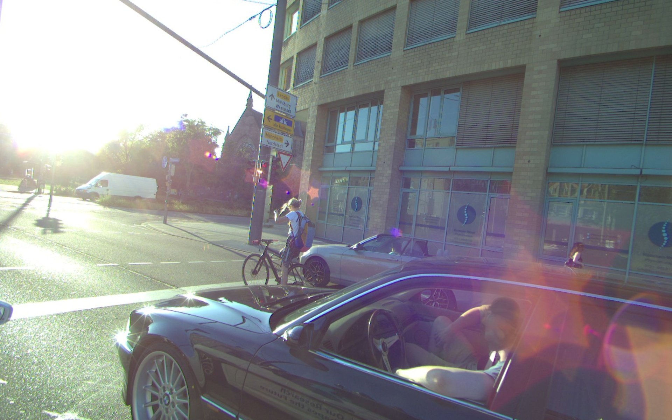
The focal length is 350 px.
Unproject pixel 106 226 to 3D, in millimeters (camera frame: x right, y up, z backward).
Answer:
(-9619, -271, -14374)

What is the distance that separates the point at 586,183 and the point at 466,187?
5.33 m

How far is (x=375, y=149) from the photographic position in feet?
53.4

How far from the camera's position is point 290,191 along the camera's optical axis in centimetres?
6397

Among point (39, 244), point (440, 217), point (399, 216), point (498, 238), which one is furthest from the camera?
point (399, 216)

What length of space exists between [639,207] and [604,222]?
0.90 metres

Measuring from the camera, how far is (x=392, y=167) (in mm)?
14342

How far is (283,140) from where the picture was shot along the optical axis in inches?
542

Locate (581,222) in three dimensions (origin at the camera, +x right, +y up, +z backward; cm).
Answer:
(759, -8, -1073)

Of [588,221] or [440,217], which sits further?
[440,217]

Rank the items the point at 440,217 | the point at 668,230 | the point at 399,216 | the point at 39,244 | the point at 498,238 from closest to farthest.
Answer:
the point at 39,244 → the point at 668,230 → the point at 498,238 → the point at 440,217 → the point at 399,216

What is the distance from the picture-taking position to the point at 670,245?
9.51 metres

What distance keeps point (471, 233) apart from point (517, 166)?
9.14ft

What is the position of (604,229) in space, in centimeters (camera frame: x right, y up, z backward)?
(803, -30, -1040)

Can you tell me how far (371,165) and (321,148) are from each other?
378cm

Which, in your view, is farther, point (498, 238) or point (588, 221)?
point (498, 238)

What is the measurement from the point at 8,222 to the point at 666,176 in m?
19.9

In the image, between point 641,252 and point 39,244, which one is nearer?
point 39,244

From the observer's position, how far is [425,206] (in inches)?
559

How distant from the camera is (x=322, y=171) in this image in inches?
727

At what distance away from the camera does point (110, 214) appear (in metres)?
20.3

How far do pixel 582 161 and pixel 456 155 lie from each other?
13.1 ft

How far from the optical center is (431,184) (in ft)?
48.3
